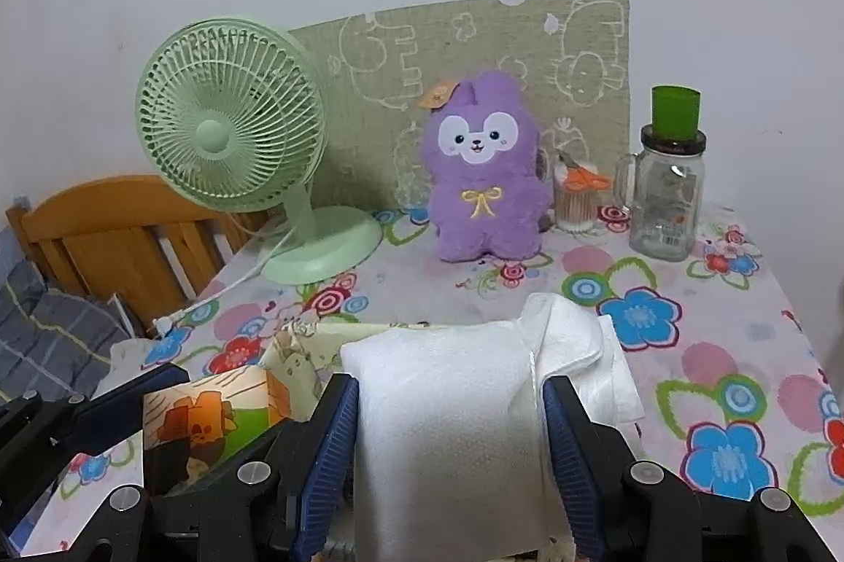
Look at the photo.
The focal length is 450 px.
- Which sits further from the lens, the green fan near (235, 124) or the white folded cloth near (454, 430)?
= green fan
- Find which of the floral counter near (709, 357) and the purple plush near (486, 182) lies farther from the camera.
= purple plush
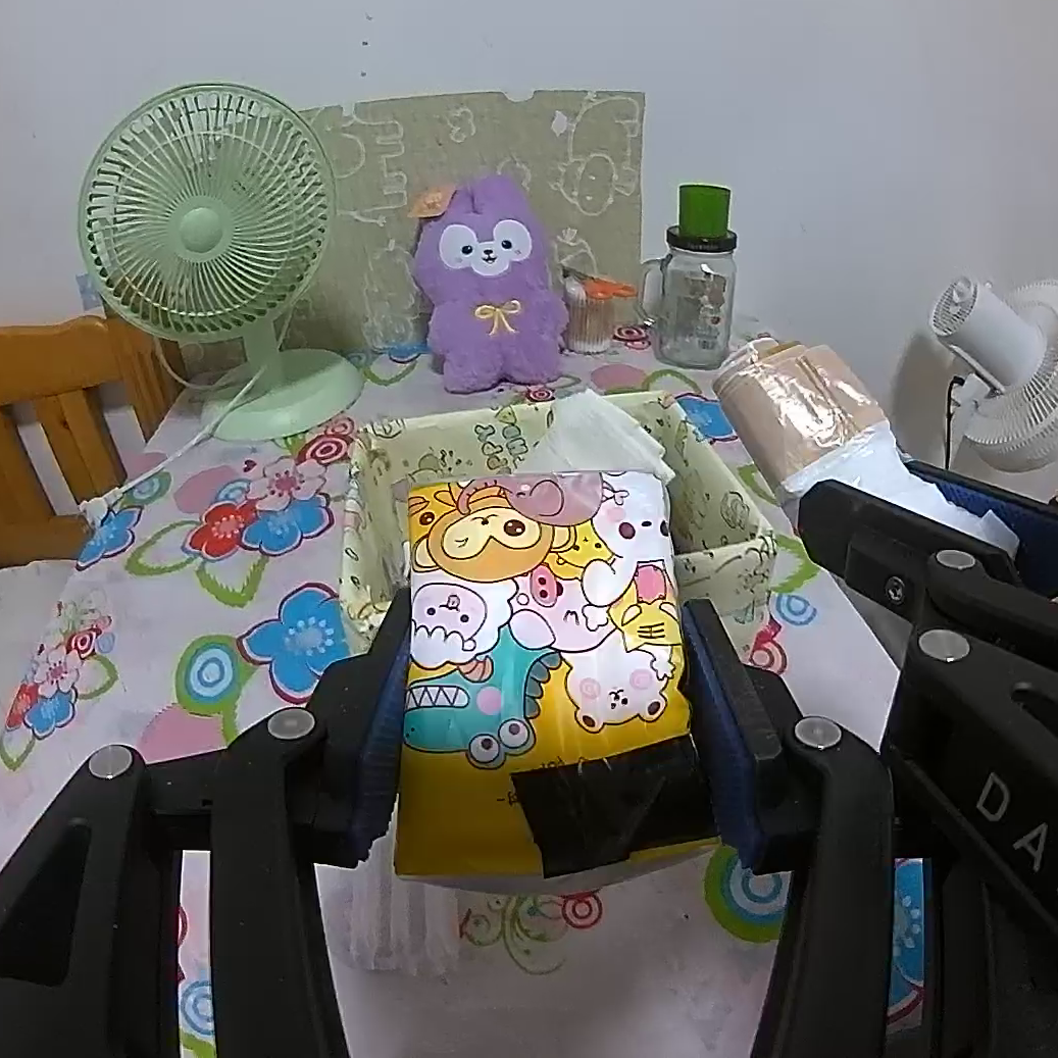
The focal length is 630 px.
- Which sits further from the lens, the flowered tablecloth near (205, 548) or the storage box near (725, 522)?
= flowered tablecloth
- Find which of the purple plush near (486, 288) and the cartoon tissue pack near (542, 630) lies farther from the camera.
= purple plush
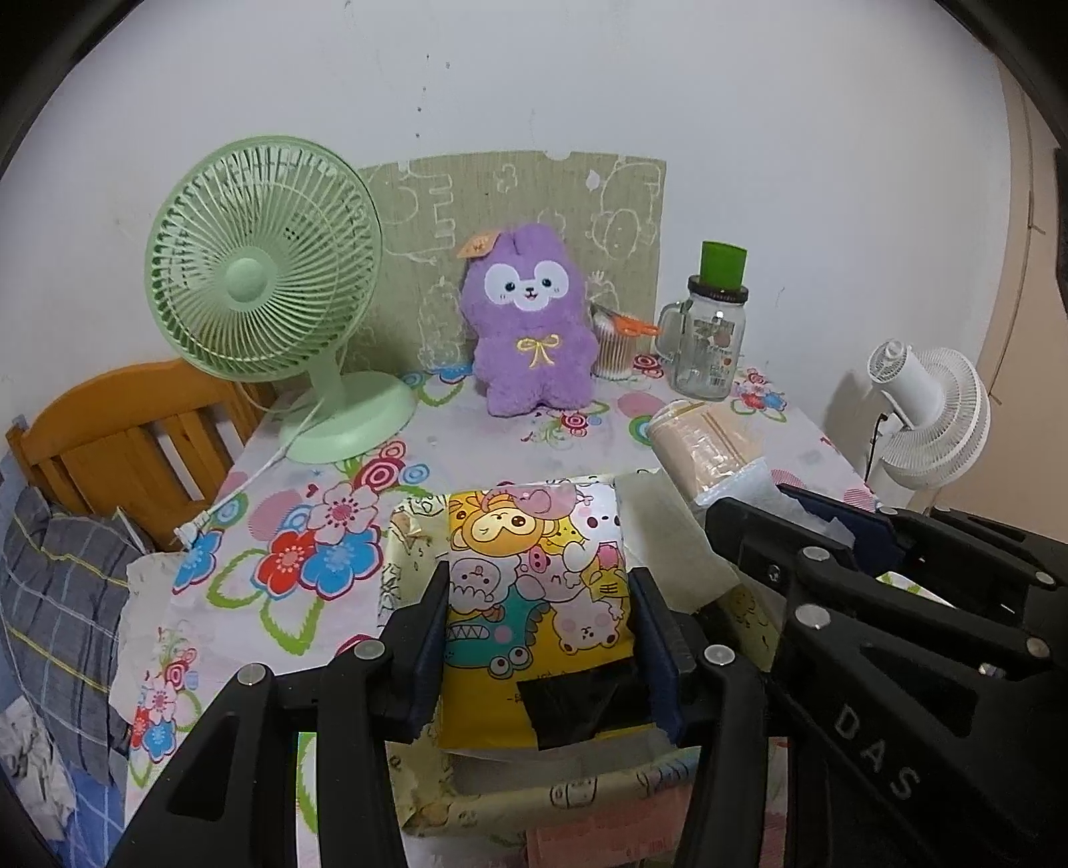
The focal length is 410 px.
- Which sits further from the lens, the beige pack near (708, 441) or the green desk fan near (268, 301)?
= green desk fan
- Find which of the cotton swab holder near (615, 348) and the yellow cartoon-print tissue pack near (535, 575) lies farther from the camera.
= cotton swab holder
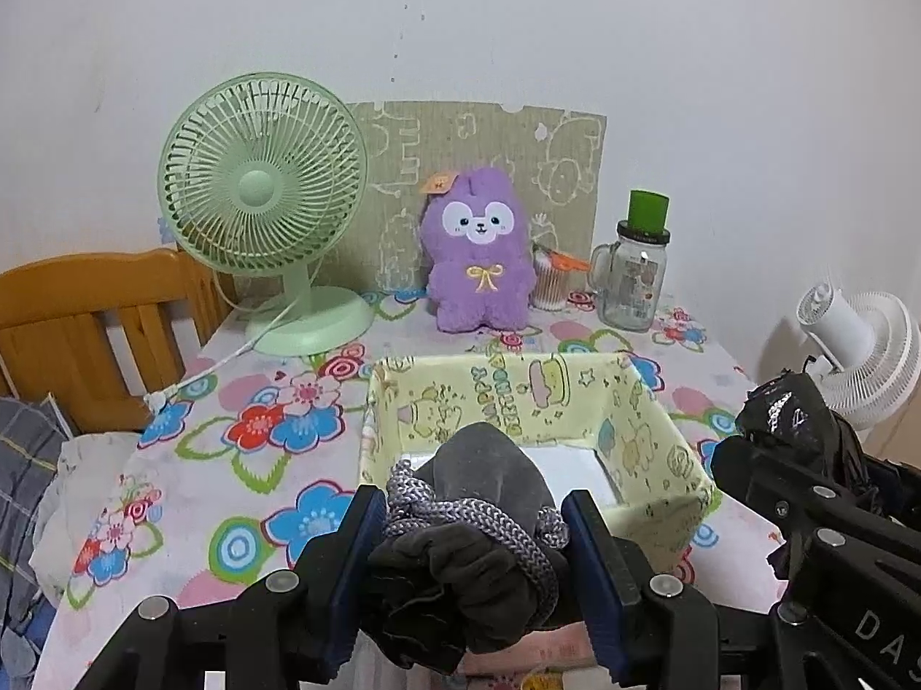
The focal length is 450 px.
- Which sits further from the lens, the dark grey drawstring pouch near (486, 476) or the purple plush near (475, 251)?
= purple plush
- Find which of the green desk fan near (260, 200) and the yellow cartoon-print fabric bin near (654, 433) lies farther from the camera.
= green desk fan
